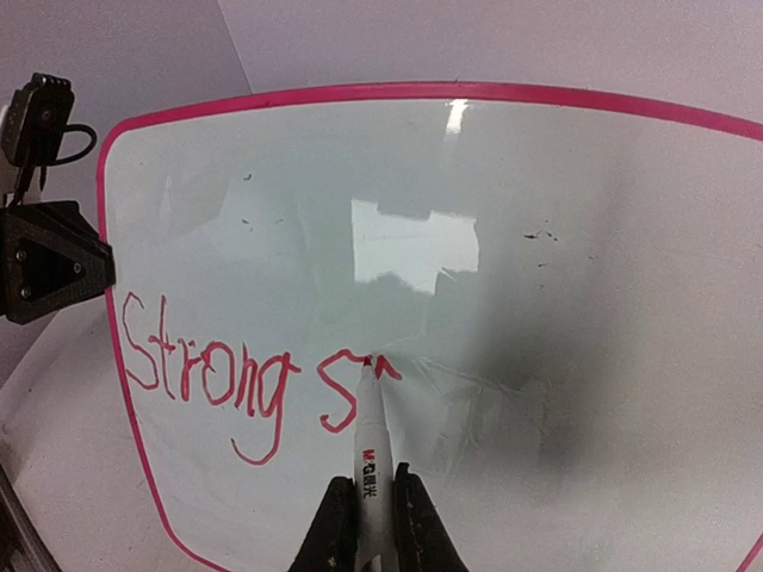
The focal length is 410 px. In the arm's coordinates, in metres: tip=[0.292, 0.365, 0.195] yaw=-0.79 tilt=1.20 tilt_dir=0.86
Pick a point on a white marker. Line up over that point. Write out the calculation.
White marker: at (374, 476)
Where the gripper would land: (436, 551)
Offset right in the image ≈ 0.000 m
Offset up in the image ≈ 0.001 m
Image right, in the arm's axes = (cos(yaw), sin(yaw)) = (cos(-0.79), sin(-0.79)) = (0.704, -0.710)
Image up, in the arm's axes = (-sin(yaw), cos(yaw)) = (0.710, 0.704)
Move = offset right × image right + offset up × image up = 0.000 × (0.704, -0.710) + 0.001 × (0.710, 0.704) = (0.001, 0.001) m
Goal = tip + move = (0.292, 0.365) + (0.001, 0.001) = (0.293, 0.366) m
Distance to move = √(0.001² + 0.001²) = 0.001 m
Lined up before the move (within 0.02 m)? 0.001 < 0.02, so yes
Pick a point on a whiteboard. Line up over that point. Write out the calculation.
Whiteboard: at (544, 250)
Where the gripper would land: (436, 551)
Offset right in the image ≈ 0.056 m
Offset up in the image ≈ 0.067 m
Image right, in the arm's axes = (cos(yaw), sin(yaw)) = (cos(-0.79), sin(-0.79)) = (0.704, -0.710)
Image up, in the arm's axes = (-sin(yaw), cos(yaw)) = (0.710, 0.704)
Move = offset right × image right + offset up × image up = 0.056 × (0.704, -0.710) + 0.067 × (0.710, 0.704) = (0.087, 0.007) m
Goal = tip + move = (0.292, 0.365) + (0.087, 0.007) = (0.379, 0.372) m
Distance to move = √(0.087² + 0.007²) = 0.087 m
Lined up before the move (within 0.02 m)? 0.087 ≥ 0.02, so no
